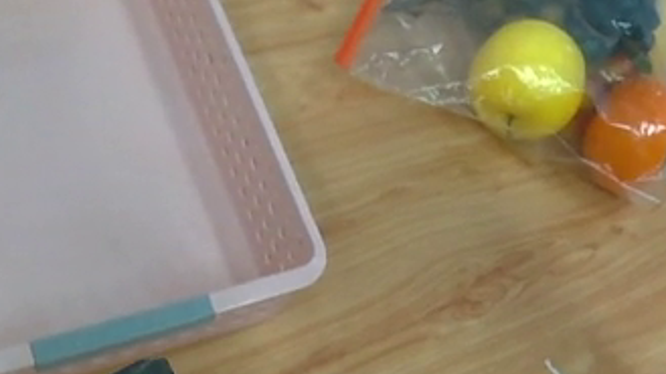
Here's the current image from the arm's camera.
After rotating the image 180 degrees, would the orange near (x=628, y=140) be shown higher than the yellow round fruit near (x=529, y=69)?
yes
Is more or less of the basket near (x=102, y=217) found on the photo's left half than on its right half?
more
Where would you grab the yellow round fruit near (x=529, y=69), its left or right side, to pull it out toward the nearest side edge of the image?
right
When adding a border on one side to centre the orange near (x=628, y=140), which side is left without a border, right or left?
left
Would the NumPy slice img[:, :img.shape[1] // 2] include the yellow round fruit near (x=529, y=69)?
no
